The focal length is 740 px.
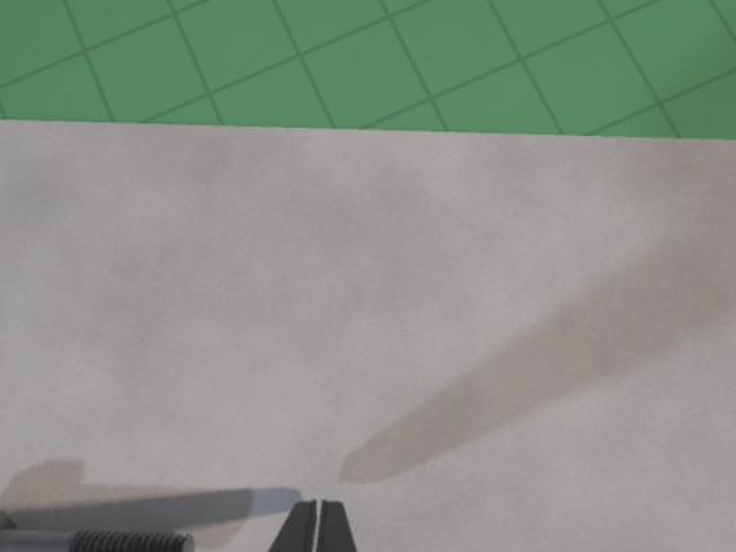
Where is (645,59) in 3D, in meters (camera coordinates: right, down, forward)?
(0.072, -0.056, 0.192)

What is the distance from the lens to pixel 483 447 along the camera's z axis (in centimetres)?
17.3

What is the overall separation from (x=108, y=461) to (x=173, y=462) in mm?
16

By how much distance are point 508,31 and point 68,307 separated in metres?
0.133

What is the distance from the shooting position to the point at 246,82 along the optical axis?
19.4cm

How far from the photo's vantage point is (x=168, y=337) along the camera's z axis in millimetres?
180

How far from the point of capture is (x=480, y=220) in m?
0.184

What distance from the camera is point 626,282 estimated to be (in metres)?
0.180

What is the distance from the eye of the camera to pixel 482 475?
6.75 inches

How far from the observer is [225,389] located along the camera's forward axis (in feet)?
0.582

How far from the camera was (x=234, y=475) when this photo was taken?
17.3cm

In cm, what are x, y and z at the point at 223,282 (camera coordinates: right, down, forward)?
(-3.6, 0.2, 18.3)

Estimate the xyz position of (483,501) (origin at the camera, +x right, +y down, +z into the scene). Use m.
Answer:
(0.026, 0.051, 0.170)

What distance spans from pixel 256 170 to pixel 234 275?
0.090ft

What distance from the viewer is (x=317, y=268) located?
0.183m

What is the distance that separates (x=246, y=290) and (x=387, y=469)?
0.179 feet
